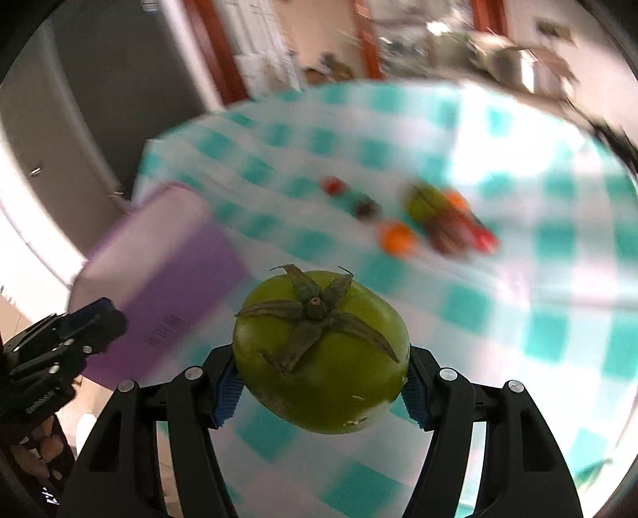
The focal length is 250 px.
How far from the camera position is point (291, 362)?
0.074m

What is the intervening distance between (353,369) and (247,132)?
0.568 meters

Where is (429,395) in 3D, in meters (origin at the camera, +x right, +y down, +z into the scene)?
(0.037, 0.045, 0.070)

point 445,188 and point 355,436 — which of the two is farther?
point 445,188

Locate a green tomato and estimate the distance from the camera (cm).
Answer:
(321,359), 7.3 cm

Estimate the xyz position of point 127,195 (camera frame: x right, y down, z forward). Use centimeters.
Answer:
(-61.9, -22.2, 58.5)

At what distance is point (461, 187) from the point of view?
34.8cm

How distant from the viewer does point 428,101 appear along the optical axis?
0.328 meters

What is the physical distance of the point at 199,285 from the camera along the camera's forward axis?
0.298m

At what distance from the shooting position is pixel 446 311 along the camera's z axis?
25.8 cm

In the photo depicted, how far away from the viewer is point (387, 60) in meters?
0.990

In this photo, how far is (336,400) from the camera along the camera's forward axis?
7.1cm

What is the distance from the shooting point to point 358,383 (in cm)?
7.2

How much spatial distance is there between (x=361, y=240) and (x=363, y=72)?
2.179 metres

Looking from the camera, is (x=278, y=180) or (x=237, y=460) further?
(x=278, y=180)

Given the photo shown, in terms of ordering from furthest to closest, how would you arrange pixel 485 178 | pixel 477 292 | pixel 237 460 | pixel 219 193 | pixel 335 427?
1. pixel 219 193
2. pixel 485 178
3. pixel 477 292
4. pixel 237 460
5. pixel 335 427

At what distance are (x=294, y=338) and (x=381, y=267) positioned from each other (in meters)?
0.258

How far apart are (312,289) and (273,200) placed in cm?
41.7
